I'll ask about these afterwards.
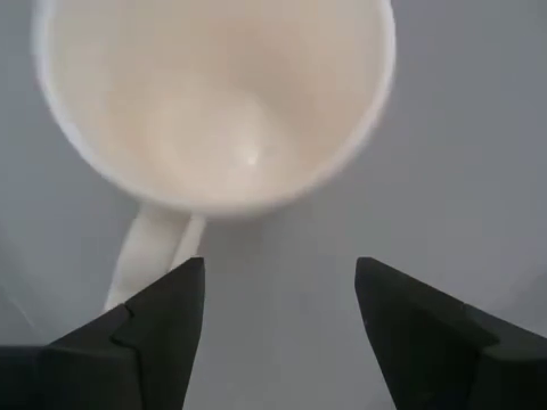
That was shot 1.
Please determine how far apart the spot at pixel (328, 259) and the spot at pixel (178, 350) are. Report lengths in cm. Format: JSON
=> {"result_cm": 11.1}
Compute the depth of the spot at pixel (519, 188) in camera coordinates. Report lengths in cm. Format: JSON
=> {"result_cm": 19.0}
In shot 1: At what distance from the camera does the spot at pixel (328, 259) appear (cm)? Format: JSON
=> {"result_cm": 17.7}
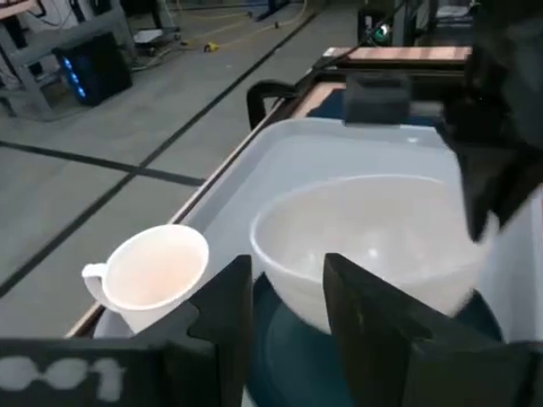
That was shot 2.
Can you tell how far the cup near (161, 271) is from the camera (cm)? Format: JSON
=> {"result_cm": 30.9}
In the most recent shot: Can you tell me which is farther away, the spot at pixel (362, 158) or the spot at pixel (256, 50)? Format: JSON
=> {"result": "spot at pixel (256, 50)"}
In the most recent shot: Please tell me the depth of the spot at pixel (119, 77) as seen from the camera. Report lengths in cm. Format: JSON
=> {"result_cm": 319.4}
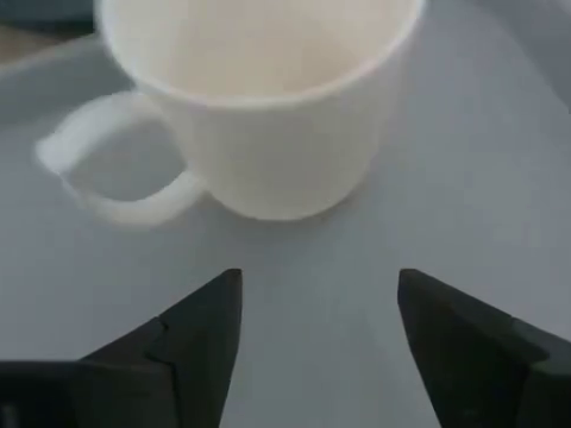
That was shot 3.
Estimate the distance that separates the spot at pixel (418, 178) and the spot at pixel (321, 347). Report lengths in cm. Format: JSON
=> {"result_cm": 8.7}
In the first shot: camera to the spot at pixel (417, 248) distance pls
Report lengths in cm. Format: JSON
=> {"result_cm": 18.2}
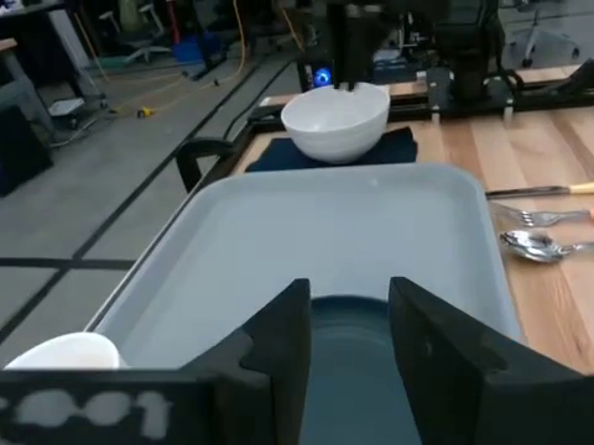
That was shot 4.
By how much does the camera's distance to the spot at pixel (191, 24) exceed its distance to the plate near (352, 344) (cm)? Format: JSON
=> {"result_cm": 430.0}
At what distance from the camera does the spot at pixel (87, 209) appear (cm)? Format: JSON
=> {"result_cm": 244.7}
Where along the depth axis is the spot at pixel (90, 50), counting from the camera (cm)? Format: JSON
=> {"result_cm": 475.6}
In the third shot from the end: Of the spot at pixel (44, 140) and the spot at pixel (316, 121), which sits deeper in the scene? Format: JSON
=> {"result": "spot at pixel (44, 140)"}
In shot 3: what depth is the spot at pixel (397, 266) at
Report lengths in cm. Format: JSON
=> {"result_cm": 16.3}
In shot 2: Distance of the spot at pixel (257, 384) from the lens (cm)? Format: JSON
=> {"result_cm": 27.9}
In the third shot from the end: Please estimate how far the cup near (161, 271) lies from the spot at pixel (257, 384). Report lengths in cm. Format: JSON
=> {"result_cm": 12.0}
